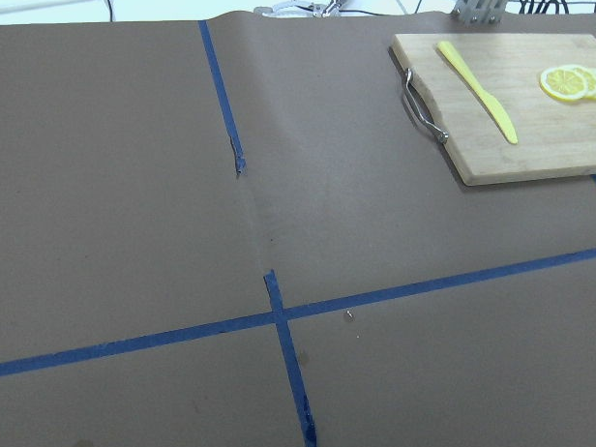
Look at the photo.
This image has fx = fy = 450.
[INFO] distance between point (415, 225) and point (242, 121) (cm): 21.2
[INFO] point (62, 130) → point (252, 299) length (cm): 25.6
[INFO] point (141, 199) z distance from camera (cm): 40.8
[INFO] sensor-to-point (227, 269) distance (cm): 38.3
[INFO] point (62, 130) or point (252, 299) farther away: point (62, 130)
[INFO] point (415, 225) depth (from camera) (cm): 44.1
[INFO] point (242, 121) range from camera (cm): 48.3
